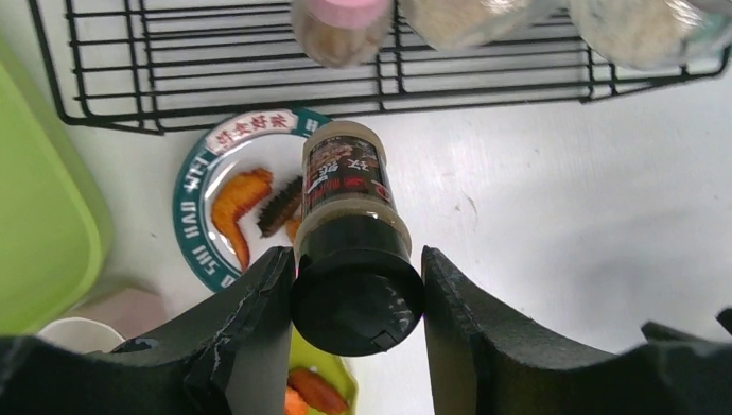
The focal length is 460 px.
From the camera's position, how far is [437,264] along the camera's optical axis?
123mm

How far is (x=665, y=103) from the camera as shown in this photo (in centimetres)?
47.4

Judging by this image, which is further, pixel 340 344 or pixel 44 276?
pixel 44 276

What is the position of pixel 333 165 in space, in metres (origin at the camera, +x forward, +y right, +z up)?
(0.173, -0.012, 0.016)

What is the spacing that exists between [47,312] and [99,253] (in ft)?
0.22

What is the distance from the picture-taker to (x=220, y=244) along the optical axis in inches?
17.73

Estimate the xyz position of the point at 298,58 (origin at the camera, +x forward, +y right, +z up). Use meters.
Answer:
(0.438, -0.064, 0.142)

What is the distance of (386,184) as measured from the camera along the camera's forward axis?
0.18 metres

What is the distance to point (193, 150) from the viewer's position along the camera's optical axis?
0.42 metres

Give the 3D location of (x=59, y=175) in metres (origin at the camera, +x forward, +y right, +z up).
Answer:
(0.363, -0.244, 0.025)

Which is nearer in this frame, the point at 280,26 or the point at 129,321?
the point at 129,321

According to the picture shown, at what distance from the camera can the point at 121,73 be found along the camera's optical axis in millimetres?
428

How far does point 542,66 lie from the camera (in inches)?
18.01

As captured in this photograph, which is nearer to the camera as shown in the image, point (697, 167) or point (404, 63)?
point (404, 63)

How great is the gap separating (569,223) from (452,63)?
8.13 inches

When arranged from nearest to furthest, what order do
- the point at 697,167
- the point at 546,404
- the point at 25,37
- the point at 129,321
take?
1. the point at 546,404
2. the point at 129,321
3. the point at 25,37
4. the point at 697,167

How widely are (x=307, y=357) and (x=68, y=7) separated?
395 millimetres

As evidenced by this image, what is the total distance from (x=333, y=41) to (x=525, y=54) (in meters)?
0.26

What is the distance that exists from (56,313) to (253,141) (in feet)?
0.72

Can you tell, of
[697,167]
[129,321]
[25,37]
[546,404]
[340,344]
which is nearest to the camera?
[546,404]

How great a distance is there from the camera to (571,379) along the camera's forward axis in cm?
4.4

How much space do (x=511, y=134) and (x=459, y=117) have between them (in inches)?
2.24

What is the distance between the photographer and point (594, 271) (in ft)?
1.61
